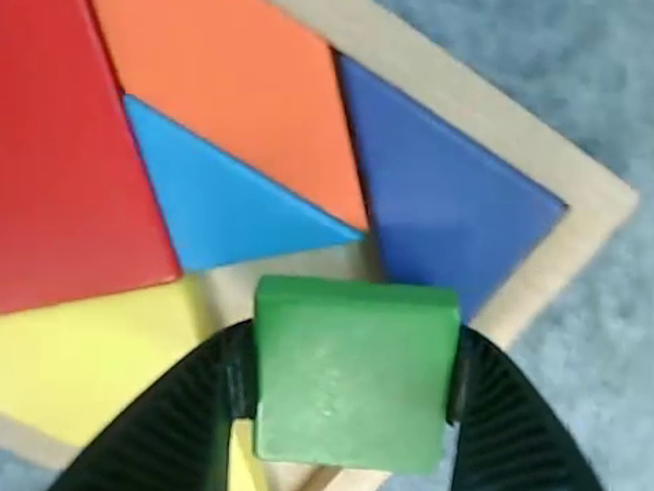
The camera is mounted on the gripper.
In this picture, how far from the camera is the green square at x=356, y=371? 11 cm or so.
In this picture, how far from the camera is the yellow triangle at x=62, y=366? 13 cm or so.
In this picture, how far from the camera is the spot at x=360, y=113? 11 cm or so.
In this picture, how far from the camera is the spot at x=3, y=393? 13 cm or so.
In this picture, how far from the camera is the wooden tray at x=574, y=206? 11 cm or so.
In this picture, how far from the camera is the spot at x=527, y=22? 11 cm or so.
